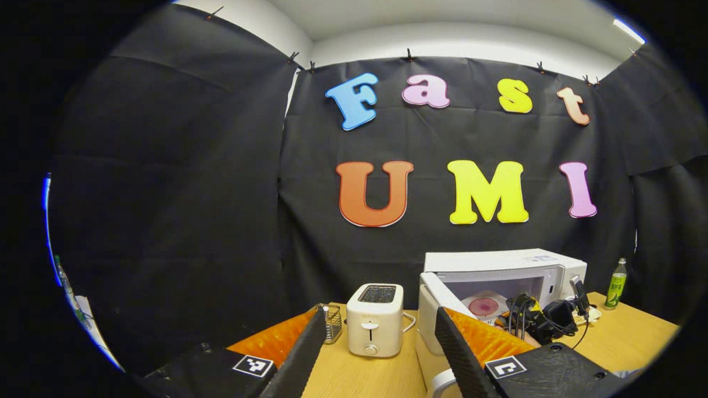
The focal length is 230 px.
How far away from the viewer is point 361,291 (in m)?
0.495

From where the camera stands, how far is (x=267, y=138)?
83.0cm

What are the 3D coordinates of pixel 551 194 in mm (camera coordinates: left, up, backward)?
(-777, 40, -648)

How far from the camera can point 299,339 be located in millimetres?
96

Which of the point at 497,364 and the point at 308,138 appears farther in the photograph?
the point at 308,138

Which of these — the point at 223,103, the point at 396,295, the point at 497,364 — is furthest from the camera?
the point at 223,103

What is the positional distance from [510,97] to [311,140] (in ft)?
3.076

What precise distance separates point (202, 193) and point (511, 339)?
2.567ft

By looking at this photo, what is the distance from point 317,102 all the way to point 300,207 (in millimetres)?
573

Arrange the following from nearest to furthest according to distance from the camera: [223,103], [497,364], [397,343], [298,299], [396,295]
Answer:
[497,364] → [397,343] → [396,295] → [223,103] → [298,299]

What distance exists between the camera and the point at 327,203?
33.90 inches

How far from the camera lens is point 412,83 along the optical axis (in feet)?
2.966

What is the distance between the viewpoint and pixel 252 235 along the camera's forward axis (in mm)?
732

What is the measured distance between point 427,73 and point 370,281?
1085 mm

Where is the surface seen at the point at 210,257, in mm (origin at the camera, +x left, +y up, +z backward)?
(466, -196, -593)

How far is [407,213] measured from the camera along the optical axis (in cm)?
81.3

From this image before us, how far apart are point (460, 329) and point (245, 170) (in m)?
0.812

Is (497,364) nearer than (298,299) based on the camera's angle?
Yes

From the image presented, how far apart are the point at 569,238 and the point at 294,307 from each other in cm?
118.2

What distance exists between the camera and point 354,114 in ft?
3.095

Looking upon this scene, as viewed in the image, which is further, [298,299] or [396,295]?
[298,299]

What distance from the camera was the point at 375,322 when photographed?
0.384 m

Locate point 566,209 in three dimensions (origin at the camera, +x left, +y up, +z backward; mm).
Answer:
(-847, -31, -612)
